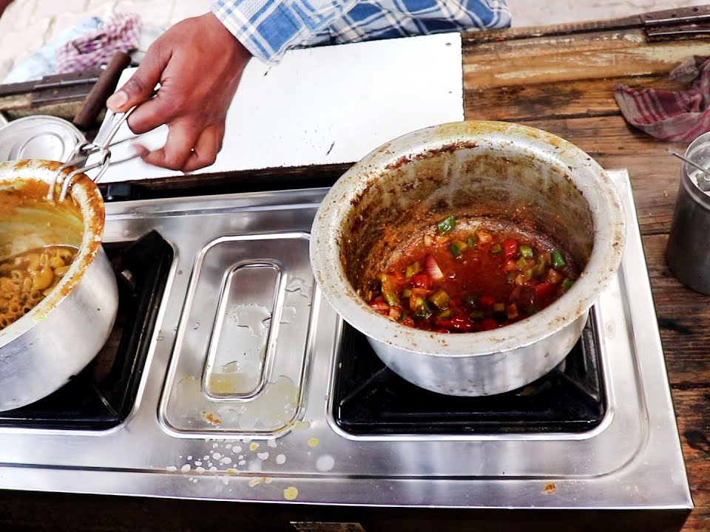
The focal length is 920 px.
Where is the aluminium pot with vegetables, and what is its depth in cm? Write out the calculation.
Location: (469, 252)
Opposite edges: (316, 275), (623, 229)
Apparent span = sqrt((623 - 316)^2 + (275 - 229)^2) = 310 px
True span ≈ 25.3 cm
Distance from the camera = focal length * true span / apparent span = 920 * 25.3 / 310 = 75.1 cm
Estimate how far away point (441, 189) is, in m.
0.79
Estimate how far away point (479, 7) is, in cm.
109.5
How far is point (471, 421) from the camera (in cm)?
71.7
